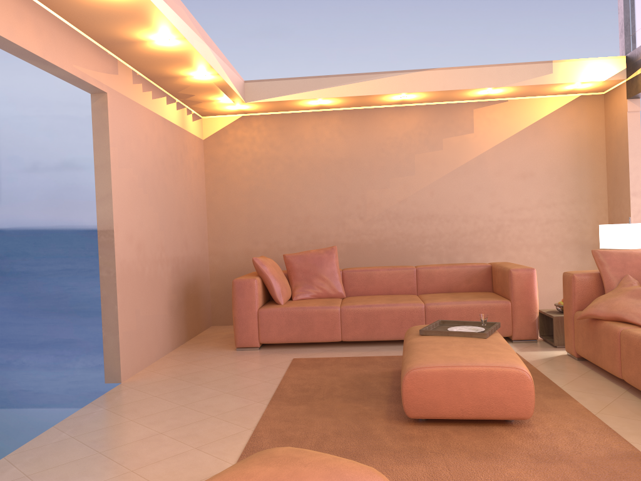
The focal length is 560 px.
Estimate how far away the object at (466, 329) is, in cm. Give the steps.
Endpoints: (448, 327), (485, 329)
Actual size ≈ 24.6 cm
Size in the image = √((485 - 448)² + (329 - 327)²) = 37 px
Distance = focal length × actual size / size in the image = 560 × 24.6 / 37 = 372.3 cm
